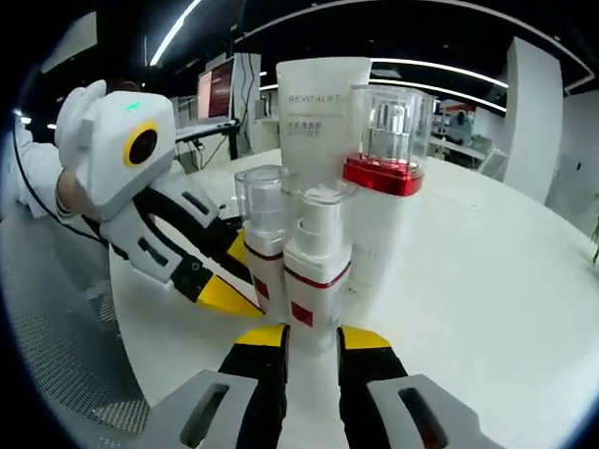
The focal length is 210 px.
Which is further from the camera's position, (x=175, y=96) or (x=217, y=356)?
(x=175, y=96)

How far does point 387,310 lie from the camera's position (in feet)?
0.55

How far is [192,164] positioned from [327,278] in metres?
1.12

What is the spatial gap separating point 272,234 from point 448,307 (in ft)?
0.63

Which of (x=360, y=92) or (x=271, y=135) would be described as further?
(x=271, y=135)

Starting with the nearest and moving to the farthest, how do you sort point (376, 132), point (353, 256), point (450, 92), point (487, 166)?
1. point (376, 132)
2. point (353, 256)
3. point (487, 166)
4. point (450, 92)

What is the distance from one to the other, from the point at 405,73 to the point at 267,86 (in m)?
3.62

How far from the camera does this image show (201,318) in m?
0.16

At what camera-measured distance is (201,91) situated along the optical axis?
0.70 metres

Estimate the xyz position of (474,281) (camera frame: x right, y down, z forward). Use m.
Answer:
(0.213, 0.069, 0.178)

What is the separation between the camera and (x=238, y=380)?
0.05 m

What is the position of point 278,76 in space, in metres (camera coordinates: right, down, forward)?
(-0.015, -0.096, 0.109)

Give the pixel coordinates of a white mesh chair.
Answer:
(56,328)

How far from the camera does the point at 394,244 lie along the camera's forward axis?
0.316ft

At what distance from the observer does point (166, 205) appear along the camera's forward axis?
13.6cm

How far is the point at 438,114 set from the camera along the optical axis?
3836 mm

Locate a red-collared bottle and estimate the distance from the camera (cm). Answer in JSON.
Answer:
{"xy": [385, 157], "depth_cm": 8.5}

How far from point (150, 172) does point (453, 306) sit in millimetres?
289

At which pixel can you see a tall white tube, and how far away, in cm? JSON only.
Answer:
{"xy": [318, 113], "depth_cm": 10.7}

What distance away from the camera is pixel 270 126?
339.9 cm
